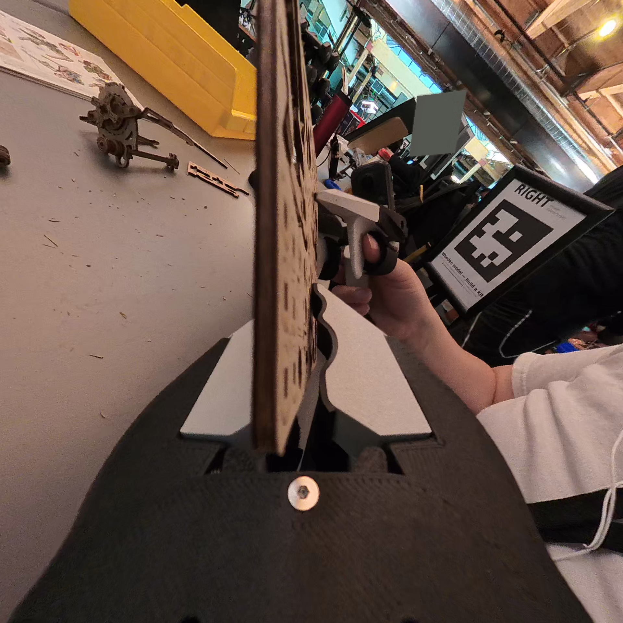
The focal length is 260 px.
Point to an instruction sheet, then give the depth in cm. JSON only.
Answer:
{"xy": [50, 57], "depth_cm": 29.3}

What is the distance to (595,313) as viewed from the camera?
677mm

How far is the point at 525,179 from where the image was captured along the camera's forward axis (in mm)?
597

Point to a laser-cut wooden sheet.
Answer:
[286, 236]

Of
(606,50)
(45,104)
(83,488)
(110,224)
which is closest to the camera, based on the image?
(83,488)

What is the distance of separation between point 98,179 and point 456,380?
1.419ft

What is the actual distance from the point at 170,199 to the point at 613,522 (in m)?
0.421

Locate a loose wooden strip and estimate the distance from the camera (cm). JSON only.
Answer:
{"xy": [216, 178], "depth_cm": 34.8}

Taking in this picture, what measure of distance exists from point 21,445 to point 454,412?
0.162m

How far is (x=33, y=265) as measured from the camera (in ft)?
0.494

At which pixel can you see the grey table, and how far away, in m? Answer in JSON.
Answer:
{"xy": [101, 269], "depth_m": 0.174}

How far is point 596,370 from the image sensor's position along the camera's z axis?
25.0cm

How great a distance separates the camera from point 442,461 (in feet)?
0.192

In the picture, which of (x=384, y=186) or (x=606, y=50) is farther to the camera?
(x=606, y=50)

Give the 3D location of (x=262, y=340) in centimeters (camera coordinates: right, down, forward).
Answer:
(-0.8, 0.5, 4.5)

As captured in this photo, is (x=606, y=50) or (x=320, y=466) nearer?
(x=320, y=466)

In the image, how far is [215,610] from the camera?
0.038 metres

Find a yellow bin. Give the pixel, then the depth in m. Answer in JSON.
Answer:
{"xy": [168, 57], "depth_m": 0.390}

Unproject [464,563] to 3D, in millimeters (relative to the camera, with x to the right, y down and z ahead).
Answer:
(24, 40, 42)

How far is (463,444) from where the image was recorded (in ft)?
0.202

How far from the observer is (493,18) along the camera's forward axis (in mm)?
3987

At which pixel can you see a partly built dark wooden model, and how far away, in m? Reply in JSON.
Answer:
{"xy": [118, 124], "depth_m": 0.237}

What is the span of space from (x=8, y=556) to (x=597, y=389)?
38.0cm
